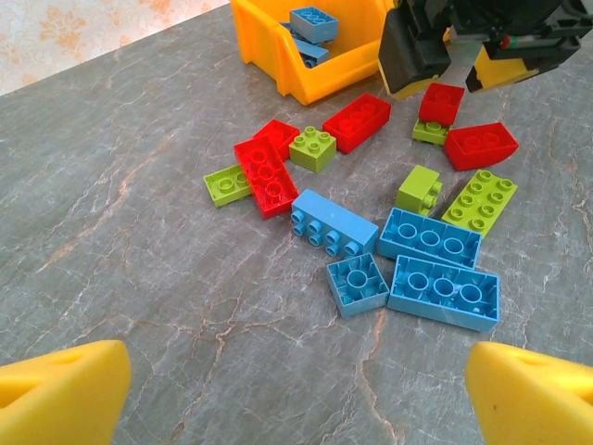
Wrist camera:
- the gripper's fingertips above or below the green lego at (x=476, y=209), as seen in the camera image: below
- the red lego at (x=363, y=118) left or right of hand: right
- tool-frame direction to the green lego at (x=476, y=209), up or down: down
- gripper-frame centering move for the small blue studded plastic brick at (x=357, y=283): 4.1 cm to the right and 7.1 cm down
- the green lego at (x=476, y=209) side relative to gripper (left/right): right
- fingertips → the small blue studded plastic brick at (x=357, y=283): 15.8 cm
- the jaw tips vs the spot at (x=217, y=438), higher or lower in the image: higher
